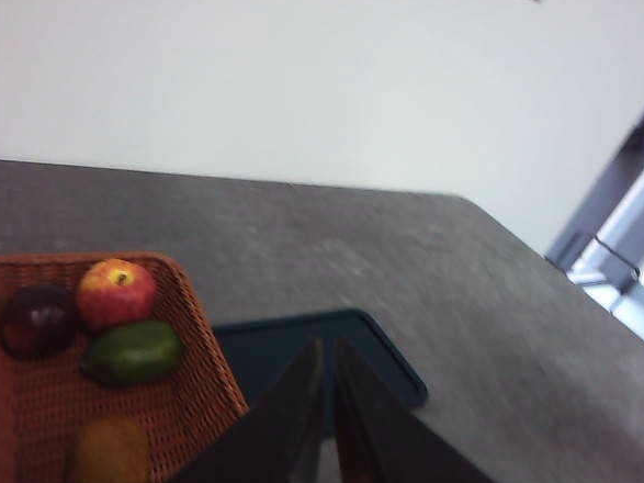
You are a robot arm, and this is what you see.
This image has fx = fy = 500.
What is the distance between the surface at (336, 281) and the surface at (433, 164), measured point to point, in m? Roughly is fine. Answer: 0.52 metres
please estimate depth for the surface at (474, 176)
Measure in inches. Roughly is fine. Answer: 49 inches
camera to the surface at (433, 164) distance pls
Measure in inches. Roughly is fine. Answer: 45 inches
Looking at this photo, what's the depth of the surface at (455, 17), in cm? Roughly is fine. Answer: 91 centimetres
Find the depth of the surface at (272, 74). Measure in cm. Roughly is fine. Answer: 81 centimetres
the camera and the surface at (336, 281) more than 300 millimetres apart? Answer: Yes
